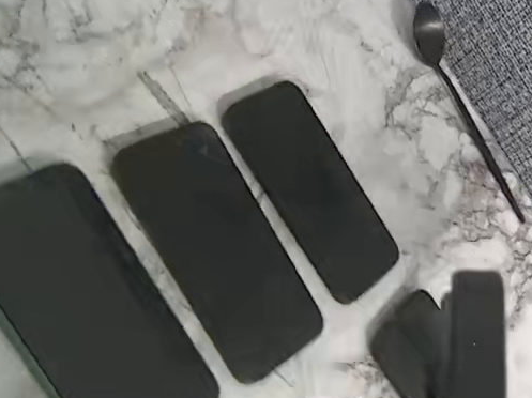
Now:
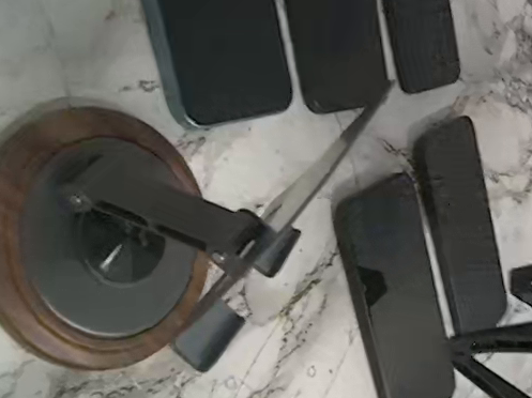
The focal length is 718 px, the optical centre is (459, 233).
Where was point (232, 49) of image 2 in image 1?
[141, 387]
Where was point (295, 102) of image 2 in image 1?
[226, 388]
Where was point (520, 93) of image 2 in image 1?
[480, 223]
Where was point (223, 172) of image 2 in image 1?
out of view
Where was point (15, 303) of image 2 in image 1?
out of view
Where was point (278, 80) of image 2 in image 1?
[200, 383]
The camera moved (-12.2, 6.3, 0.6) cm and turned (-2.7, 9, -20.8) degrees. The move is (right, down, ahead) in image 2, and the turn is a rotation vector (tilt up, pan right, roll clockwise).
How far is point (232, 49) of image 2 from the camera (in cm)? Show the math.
In image 1: (141, 387)
Lens distortion: small, but non-square pixels can throw off triangulation
Estimated depth ≈ 32.9 cm
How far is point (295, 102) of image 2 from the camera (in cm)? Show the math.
In image 1: (226, 388)
Lens distortion: small, but non-square pixels can throw off triangulation
Estimated depth ≈ 37.6 cm
